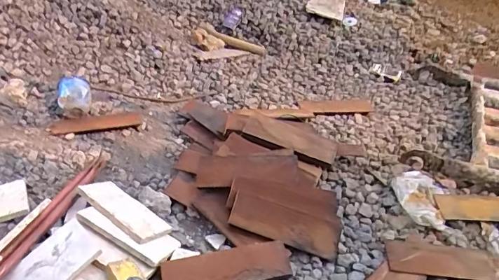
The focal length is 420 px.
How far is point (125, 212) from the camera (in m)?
0.897
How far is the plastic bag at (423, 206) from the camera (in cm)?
103.7
